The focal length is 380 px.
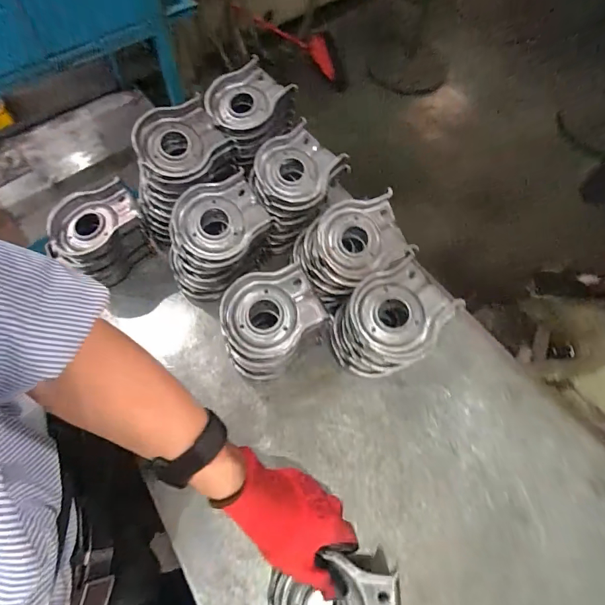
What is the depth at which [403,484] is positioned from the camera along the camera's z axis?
19.60 inches

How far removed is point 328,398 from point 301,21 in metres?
2.018

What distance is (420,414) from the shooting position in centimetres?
53.1

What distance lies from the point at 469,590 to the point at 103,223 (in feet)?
2.069

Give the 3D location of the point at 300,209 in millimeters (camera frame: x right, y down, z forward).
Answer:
(-5, -134, 525)

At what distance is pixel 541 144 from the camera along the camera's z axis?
1610 mm

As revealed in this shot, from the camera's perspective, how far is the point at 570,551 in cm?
47.9

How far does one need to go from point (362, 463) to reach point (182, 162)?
0.462 m

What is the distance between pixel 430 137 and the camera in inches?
72.34

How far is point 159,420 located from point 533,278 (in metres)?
1.687

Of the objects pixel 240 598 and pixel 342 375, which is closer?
pixel 240 598

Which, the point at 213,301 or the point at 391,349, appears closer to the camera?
the point at 391,349

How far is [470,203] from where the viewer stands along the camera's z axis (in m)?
1.920

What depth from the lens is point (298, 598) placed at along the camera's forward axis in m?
0.419

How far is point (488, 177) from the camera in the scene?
1816mm

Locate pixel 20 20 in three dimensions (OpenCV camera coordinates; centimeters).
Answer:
(-69.4, -69.6, 81.0)

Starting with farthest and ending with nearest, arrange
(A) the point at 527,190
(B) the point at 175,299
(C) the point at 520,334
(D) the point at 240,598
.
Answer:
1. (A) the point at 527,190
2. (C) the point at 520,334
3. (B) the point at 175,299
4. (D) the point at 240,598

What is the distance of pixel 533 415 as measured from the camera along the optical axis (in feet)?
1.788

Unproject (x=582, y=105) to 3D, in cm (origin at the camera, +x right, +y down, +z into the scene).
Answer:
(102.0, -73.2, 140.9)

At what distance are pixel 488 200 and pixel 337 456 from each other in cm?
175.6

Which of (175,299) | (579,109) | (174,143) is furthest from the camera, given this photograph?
(579,109)

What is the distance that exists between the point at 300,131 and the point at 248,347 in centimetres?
32.4
